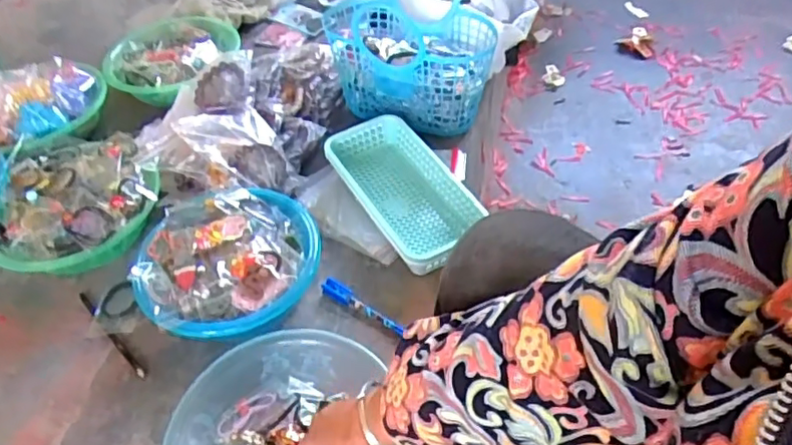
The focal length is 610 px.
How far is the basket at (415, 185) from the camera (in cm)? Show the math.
Opposite edges: (340, 131), (444, 262)
True size ≈ 24.1 cm
Size in pixels = √((444 - 340)² + (262 - 131)²) = 167 px
Depth = focal length · true size / size in pixels = 610 · 24.1 / 167 = 88.0 cm
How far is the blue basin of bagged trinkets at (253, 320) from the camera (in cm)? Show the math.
Opposite edges: (134, 263), (320, 264)
True size ≈ 24.0 cm
Size in pixels = √((320 - 134)² + (264 - 263)²) = 186 px
Depth = focal length · true size / size in pixels = 610 · 24.0 / 186 = 78.7 cm
